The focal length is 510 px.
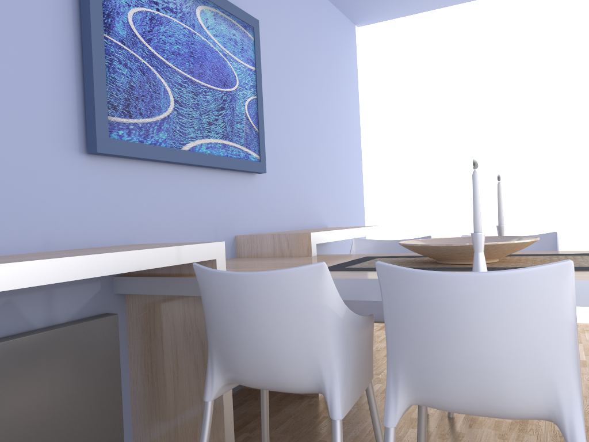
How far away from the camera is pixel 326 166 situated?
400 centimetres

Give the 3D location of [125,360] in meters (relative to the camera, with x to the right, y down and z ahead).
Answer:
(-0.68, 0.56, 2.06)

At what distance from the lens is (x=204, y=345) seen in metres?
1.90

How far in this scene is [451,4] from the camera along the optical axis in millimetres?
4396

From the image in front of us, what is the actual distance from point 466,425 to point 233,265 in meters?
1.22

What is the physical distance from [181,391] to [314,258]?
889mm

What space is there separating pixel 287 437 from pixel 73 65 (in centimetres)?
170

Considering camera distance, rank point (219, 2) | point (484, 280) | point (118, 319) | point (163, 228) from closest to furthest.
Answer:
point (484, 280) < point (118, 319) < point (163, 228) < point (219, 2)

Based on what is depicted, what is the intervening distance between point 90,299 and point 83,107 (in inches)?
28.5

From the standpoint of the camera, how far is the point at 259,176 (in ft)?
10.1

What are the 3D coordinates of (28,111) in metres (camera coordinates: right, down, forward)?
(-0.90, -0.37, 1.73)

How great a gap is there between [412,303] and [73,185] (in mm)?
1321

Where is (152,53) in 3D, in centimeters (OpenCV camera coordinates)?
(-61, -71, 218)

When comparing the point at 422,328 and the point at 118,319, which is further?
the point at 118,319

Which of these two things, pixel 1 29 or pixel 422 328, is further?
pixel 1 29

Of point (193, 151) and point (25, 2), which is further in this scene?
point (193, 151)

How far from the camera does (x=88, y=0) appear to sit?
1.89 metres

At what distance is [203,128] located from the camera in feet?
8.15

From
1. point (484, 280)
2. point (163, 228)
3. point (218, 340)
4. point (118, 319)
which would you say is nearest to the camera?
point (484, 280)

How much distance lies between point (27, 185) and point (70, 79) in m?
0.44

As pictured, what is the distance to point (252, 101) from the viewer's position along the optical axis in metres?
2.90

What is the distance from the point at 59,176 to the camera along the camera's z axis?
1.83 meters

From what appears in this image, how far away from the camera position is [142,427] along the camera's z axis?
6.73 feet
